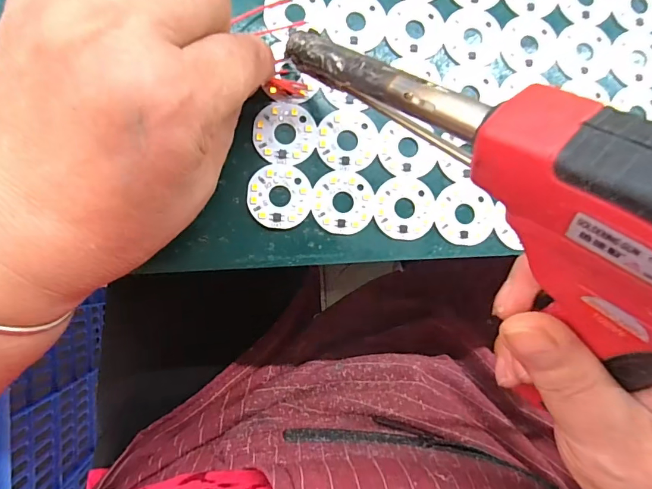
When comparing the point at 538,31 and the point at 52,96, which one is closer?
the point at 52,96

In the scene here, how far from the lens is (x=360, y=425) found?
10.80 inches

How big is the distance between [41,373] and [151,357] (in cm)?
33.6

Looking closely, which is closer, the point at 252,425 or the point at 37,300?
the point at 37,300

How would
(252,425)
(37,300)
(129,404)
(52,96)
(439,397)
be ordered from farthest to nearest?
(129,404) > (439,397) > (252,425) > (37,300) > (52,96)

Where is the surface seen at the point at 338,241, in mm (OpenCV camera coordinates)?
(5, -1, 203)

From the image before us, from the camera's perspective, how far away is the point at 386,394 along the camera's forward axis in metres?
0.275

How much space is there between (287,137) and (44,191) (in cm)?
10.9

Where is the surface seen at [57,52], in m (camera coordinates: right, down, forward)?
(-0.078, -0.055, 0.115)

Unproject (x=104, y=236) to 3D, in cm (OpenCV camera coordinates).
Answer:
(-7.6, -0.3, 13.7)

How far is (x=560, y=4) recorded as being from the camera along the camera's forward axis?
0.767ft

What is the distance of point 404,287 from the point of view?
1.235 ft

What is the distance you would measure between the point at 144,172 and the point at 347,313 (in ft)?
0.826

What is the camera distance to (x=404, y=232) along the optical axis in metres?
0.207

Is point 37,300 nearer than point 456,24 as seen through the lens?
Yes

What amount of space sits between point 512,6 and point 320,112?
0.119 metres

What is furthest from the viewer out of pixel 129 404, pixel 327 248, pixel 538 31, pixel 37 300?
pixel 129 404

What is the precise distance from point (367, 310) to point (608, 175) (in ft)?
0.890

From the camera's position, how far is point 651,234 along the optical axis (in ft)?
0.338

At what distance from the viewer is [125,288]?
1.048 feet

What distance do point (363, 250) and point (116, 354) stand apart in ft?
0.762

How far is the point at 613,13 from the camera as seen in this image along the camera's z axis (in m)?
0.239

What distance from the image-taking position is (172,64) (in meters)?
0.122
